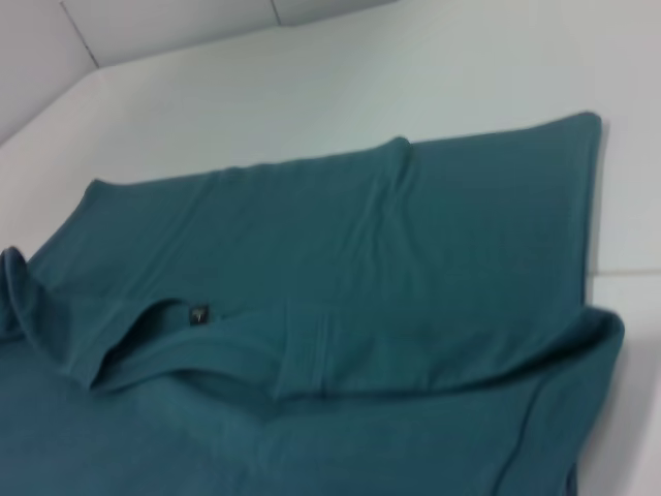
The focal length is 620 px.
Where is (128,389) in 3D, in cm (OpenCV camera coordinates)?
(-14.3, 9.5, 43.3)

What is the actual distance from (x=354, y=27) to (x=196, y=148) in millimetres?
307

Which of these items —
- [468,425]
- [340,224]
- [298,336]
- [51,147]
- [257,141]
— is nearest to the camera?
[468,425]

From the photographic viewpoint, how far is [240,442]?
0.360 m

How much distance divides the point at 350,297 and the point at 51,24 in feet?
3.006

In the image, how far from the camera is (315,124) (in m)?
0.673

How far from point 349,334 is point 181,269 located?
0.200m

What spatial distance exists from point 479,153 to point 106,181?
1.468 ft

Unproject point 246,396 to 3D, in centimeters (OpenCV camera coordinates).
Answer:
(-5.6, 9.0, 38.7)

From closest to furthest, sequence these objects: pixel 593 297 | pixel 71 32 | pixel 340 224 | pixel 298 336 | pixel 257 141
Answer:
pixel 593 297 < pixel 298 336 < pixel 340 224 < pixel 257 141 < pixel 71 32

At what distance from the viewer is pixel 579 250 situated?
0.391 metres

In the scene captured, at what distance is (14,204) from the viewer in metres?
0.783

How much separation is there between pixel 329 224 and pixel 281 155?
0.161 meters

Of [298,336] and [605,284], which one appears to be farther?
[298,336]

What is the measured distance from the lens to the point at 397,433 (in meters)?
0.327

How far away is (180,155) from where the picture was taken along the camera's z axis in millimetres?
730

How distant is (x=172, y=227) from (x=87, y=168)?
26.6cm

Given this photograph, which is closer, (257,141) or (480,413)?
(480,413)

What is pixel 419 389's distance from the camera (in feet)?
1.126

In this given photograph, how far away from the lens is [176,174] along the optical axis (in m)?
0.693

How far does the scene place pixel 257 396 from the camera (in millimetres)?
383

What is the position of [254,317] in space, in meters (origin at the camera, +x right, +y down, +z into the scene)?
(-0.058, 0.048, 0.445)

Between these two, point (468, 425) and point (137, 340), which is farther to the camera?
point (137, 340)
